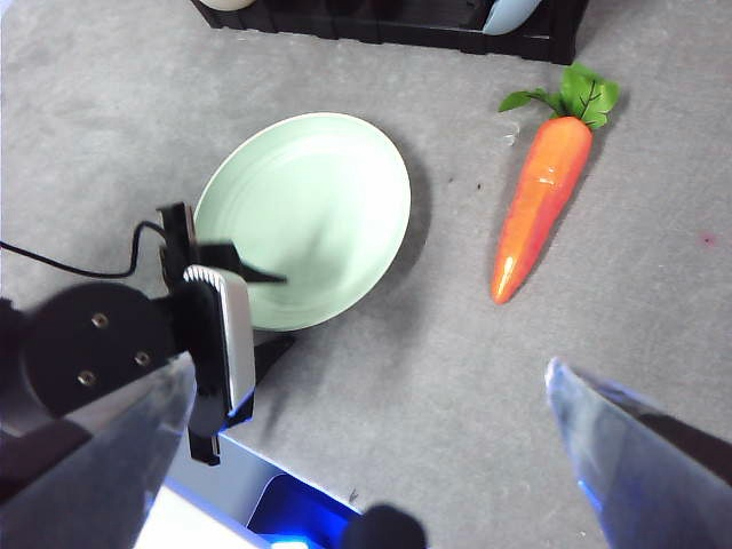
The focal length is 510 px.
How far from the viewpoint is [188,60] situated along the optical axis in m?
0.58

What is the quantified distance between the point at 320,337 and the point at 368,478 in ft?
0.36

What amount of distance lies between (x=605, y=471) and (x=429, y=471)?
0.833 feet

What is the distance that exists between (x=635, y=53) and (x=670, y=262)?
0.18 metres

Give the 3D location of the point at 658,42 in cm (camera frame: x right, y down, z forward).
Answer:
(22.0, -17.9, 40.2)

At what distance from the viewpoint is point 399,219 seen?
0.41 meters

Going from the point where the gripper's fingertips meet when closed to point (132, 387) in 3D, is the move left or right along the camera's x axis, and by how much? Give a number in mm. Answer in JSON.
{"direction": "left", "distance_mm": 51}

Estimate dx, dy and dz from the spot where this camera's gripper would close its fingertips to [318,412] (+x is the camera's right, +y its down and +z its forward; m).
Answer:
(-0.042, 0.078, 0.250)

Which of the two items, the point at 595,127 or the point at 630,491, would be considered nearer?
the point at 630,491

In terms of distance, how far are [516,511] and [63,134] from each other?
0.61m

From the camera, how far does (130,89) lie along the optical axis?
592 millimetres

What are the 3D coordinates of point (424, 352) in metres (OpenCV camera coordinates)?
(0.036, 0.058, 0.375)

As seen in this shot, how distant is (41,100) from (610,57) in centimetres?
64.3

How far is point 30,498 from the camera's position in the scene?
7.5 centimetres

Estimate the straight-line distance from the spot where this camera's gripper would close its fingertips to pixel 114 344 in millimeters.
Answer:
151

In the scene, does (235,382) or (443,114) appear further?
(443,114)

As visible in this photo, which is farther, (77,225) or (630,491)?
(77,225)

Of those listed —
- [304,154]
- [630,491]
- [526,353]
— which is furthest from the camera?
[304,154]

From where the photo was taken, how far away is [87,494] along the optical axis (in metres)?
0.09

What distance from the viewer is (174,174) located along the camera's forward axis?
1.711 feet

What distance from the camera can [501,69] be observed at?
44.1cm

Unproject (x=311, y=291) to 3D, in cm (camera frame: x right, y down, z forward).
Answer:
(-5.2, 1.5, 42.2)

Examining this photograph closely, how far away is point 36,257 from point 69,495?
0.55 m

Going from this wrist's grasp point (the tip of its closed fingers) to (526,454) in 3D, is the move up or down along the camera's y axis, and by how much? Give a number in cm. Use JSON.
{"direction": "down", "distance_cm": 9.0}

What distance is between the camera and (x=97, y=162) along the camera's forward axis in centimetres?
56.4

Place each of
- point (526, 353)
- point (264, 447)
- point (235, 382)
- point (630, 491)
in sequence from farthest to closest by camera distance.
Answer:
point (264, 447) > point (526, 353) > point (235, 382) > point (630, 491)

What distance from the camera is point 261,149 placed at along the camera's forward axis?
485mm
